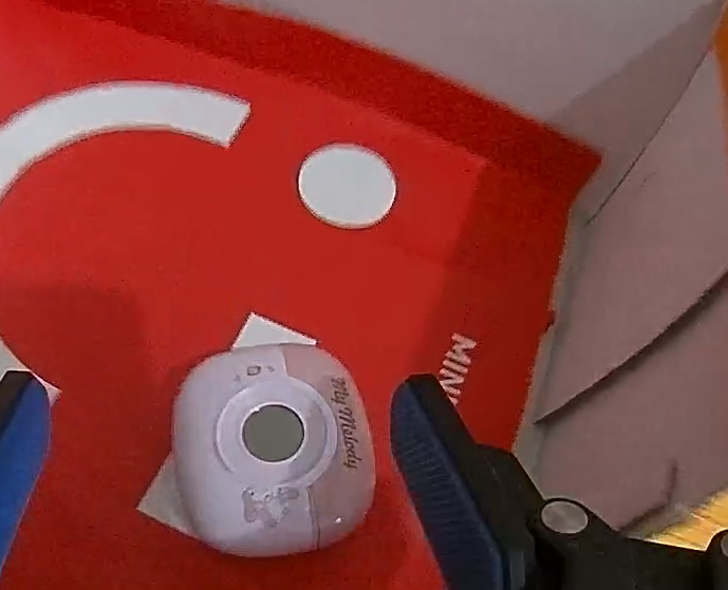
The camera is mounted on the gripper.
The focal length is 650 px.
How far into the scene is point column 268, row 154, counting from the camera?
25.0 centimetres

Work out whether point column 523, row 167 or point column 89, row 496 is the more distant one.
Point column 523, row 167

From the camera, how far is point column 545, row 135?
26.1 centimetres

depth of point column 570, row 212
27.5 centimetres

